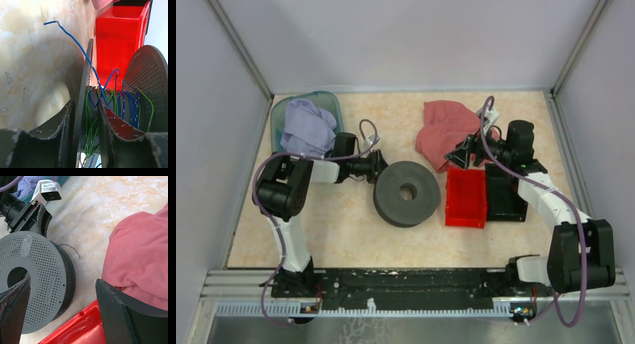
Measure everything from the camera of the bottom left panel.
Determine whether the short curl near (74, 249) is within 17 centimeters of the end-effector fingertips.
No.
